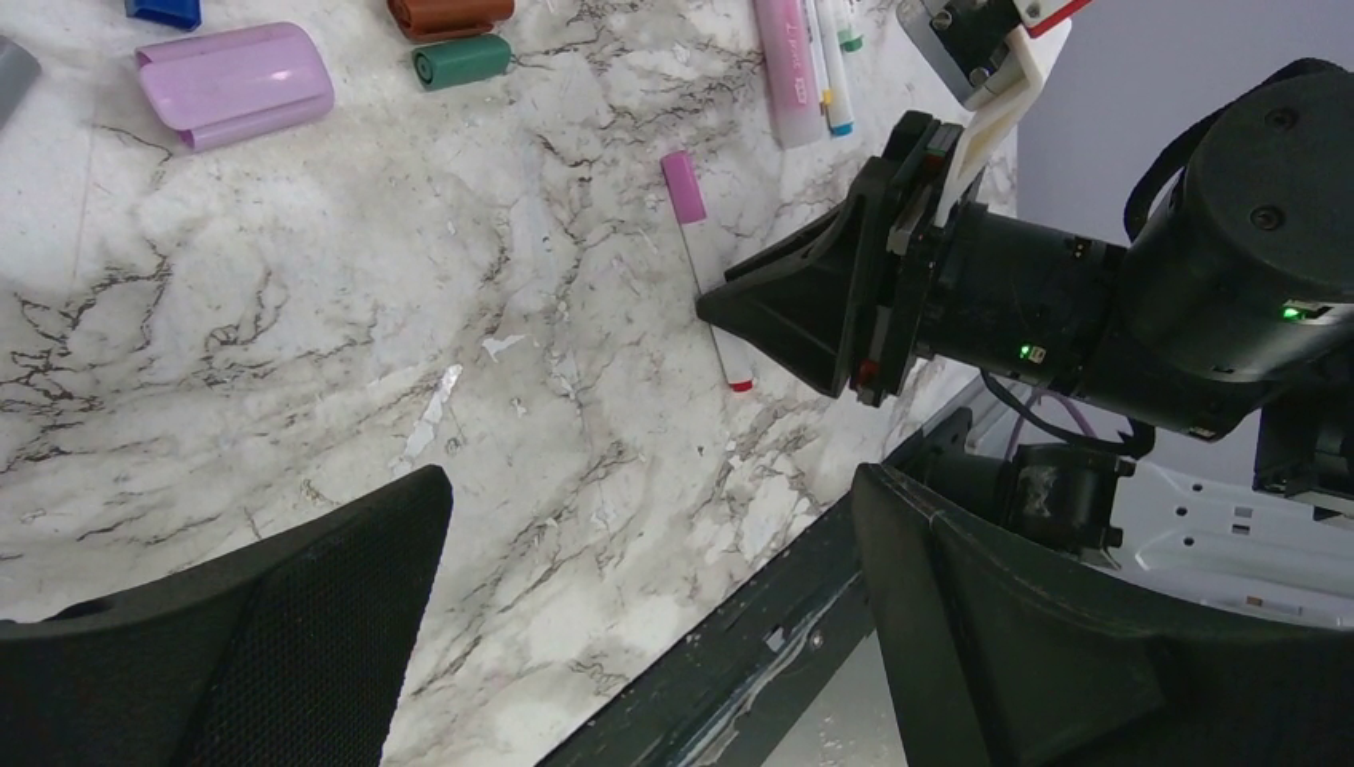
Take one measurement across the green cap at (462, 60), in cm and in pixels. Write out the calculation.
Physical span ≈ 3.2 cm
Endpoints: (416, 71), (510, 50)
Apparent span = √((510 - 416)² + (71 - 50)²) = 96 px
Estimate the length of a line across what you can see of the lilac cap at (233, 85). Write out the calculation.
Physical span ≈ 4.1 cm
Endpoints: (151, 102), (325, 68)
Apparent span = √((325 - 151)² + (102 - 68)²) = 177 px
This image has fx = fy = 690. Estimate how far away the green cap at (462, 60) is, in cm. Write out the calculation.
Distance = focal length · physical span / apparent span = 690 · 3.2 / 96 = 23.0 cm
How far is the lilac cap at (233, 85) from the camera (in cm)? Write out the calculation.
Distance = focal length · physical span / apparent span = 690 · 4.1 / 177 = 16.0 cm
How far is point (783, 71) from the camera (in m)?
0.348
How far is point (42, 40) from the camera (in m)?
0.153
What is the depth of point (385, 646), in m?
0.115
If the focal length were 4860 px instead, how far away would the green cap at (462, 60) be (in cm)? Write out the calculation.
Distance = focal length · physical span / apparent span = 4860 · 3.2 / 96 = 162.0 cm
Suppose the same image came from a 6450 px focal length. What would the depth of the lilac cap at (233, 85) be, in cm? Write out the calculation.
Distance = focal length · physical span / apparent span = 6450 · 4.1 / 177 = 149.4 cm
